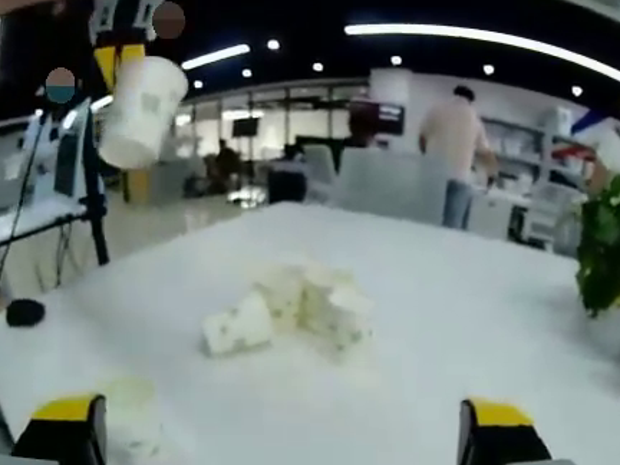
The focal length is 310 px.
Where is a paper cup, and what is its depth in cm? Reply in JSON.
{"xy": [151, 89], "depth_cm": 20.2}
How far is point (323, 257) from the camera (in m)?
0.70
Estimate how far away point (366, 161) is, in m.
1.14
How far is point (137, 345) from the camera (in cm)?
38.6
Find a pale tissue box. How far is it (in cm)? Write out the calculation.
Position in the image: (243, 327)
Opposite edges: (207, 344), (268, 313)
Span in pixels = √((268 - 207)² + (344 - 313)²) = 68 px
Physical span ≈ 8.5 cm
Depth = focal length · physical span / span in pixels = 310 · 8.5 / 68 = 38.8 cm
